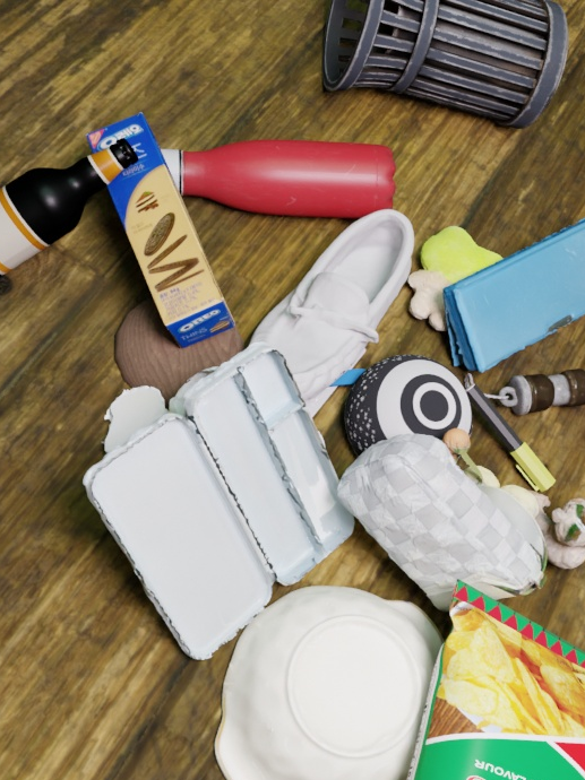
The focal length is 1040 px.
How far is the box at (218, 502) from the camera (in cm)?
81.6
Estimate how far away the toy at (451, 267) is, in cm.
105.1
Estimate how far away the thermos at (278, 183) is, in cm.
100.9
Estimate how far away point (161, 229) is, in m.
0.880
